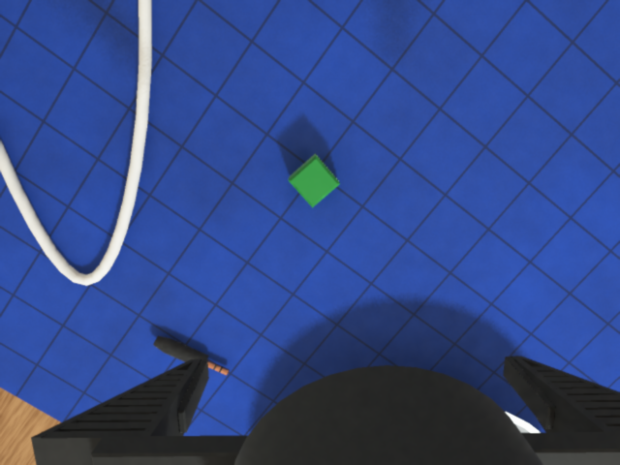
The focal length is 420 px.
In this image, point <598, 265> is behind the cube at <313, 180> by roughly 30 mm.
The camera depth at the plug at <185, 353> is 228 mm.
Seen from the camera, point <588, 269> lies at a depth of 226 mm.
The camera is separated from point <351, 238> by 221 mm.
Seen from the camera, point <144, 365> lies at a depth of 238 mm.
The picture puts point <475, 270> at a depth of 226 mm.
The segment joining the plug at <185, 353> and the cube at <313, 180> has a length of 119 mm.
